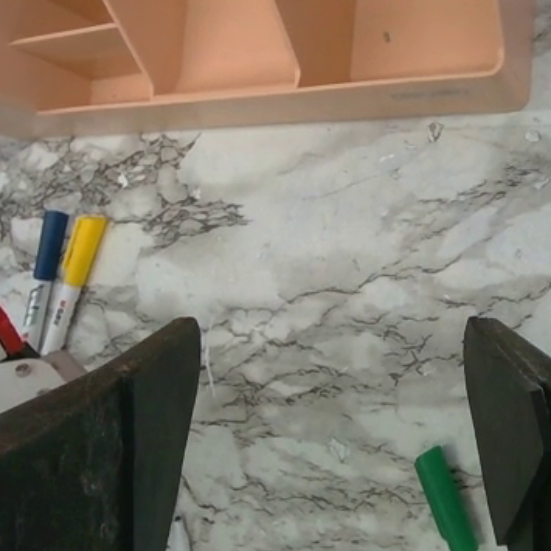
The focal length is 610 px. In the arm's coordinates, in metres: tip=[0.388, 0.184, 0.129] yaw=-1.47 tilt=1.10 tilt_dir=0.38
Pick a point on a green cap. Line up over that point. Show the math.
Green cap: at (446, 500)
Going straight down, the gripper lands at: (469, 335)
Offset right in the picture ≈ -0.009 m
Offset up in the picture ≈ -0.063 m
Picture right, in the arm's axes = (cos(yaw), sin(yaw)) = (cos(-1.47), sin(-1.47)) = (0.101, -0.995)
Picture up, in the arm's axes = (-sin(yaw), cos(yaw)) = (0.995, 0.101)
Move = offset right × picture right + offset up × picture up = -0.009 × (0.101, -0.995) + (-0.063) × (0.995, 0.101) = (-0.064, 0.003) m
Goal = tip + move = (0.388, 0.184) + (-0.064, 0.003) = (0.324, 0.187) m
Length of the move = √((-0.064)² + 0.003²) = 0.064 m
Already lined up (within 0.02 m)? 0.064 ≥ 0.02, so no
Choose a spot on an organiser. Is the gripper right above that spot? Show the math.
Organiser: at (512, 3)
Going straight down, the gripper lands at: (469, 335)
Offset right in the picture ≈ 0.033 m
Offset up in the picture ≈ 0.113 m
Picture right, in the arm's axes = (cos(yaw), sin(yaw)) = (cos(-1.47), sin(-1.47)) = (0.101, -0.995)
Picture up, in the arm's axes = (-sin(yaw), cos(yaw)) = (0.995, 0.101)
Move = offset right × picture right + offset up × picture up = 0.033 × (0.101, -0.995) + 0.113 × (0.995, 0.101) = (0.116, -0.021) m
Goal = tip + move = (0.388, 0.184) + (0.116, -0.021) = (0.504, 0.163) m
Length of the move = √(0.116² + (-0.021)²) = 0.118 m
Lined up (within 0.02 m)? 0.118 ≥ 0.02, so no
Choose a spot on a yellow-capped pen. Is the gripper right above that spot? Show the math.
Yellow-capped pen: at (78, 267)
Going straight down, the gripper lands at: (469, 335)
Offset right in the picture ≈ -0.220 m
Offset up in the picture ≈ 0.040 m
Picture right, in the arm's axes = (cos(yaw), sin(yaw)) = (cos(-1.47), sin(-1.47)) = (0.101, -0.995)
Picture up, in the arm's axes = (-sin(yaw), cos(yaw)) = (0.995, 0.101)
Move = offset right × picture right + offset up × picture up = -0.220 × (0.101, -0.995) + 0.040 × (0.995, 0.101) = (0.018, 0.223) m
Goal = tip + move = (0.388, 0.184) + (0.018, 0.223) = (0.406, 0.407) m
Length of the move = √(0.018² + 0.223²) = 0.224 m
Lined up (within 0.02 m)? 0.224 ≥ 0.02, so no
